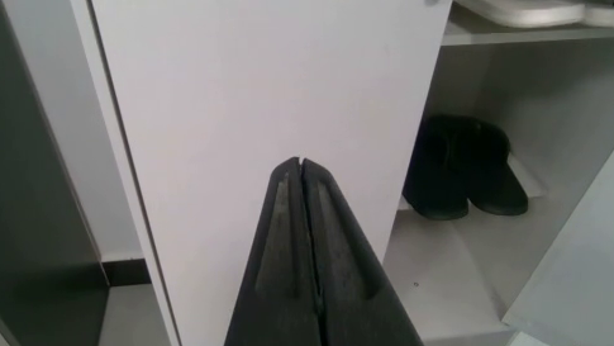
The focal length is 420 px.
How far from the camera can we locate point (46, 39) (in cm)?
49.1

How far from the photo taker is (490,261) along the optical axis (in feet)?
2.071

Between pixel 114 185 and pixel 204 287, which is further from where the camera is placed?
pixel 114 185

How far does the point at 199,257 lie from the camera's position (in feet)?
1.297

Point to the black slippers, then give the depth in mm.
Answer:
(465, 165), 530 mm

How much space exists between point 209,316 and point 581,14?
45.9 centimetres

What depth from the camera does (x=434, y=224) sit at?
28.98 inches

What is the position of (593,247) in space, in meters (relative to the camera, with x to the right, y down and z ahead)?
(0.311, 0.083, 0.479)

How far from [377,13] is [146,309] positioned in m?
0.665

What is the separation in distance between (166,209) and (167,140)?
0.073 m

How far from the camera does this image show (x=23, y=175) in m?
0.474

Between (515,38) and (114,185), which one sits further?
(114,185)

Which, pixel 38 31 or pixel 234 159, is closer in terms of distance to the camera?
pixel 234 159

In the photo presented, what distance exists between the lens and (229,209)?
0.363 metres

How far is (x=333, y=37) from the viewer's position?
28.5 centimetres

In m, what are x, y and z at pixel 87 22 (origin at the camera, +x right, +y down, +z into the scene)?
(-0.135, -0.093, 0.245)

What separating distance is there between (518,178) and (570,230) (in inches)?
3.27

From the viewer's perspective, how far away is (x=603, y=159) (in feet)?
1.425
